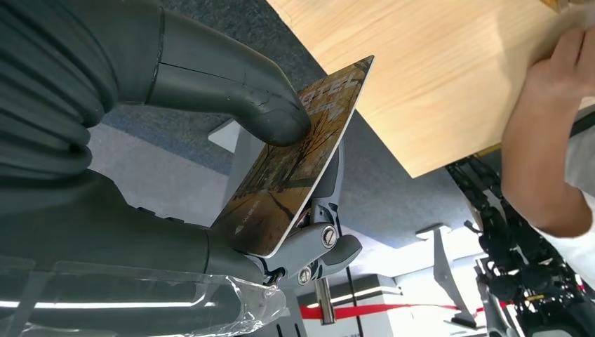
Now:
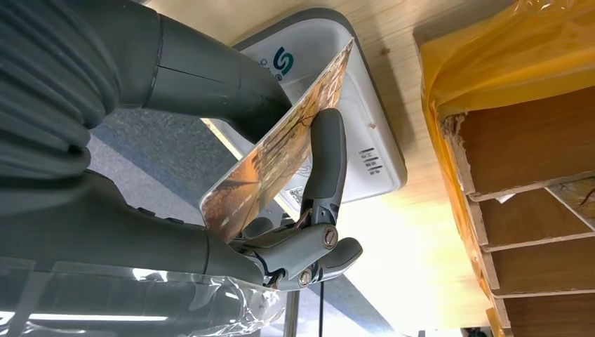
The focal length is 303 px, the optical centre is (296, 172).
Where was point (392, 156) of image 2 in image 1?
out of view
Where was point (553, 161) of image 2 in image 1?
out of view
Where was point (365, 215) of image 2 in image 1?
out of view
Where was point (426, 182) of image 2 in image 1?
out of view
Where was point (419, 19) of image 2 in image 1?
out of view
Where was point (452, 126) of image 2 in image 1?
out of view
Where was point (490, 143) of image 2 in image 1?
out of view
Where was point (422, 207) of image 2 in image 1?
out of view
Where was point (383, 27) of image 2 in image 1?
out of view
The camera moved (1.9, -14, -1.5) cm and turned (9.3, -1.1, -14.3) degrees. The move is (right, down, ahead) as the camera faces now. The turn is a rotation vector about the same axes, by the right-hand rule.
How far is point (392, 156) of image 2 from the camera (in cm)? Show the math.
Same point in image 1: out of view, so can't triangulate
Depth by eye ≈ 17.5 cm
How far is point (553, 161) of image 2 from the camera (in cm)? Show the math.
Same point in image 1: out of view, so can't triangulate
Depth by eye ≈ 10.6 cm
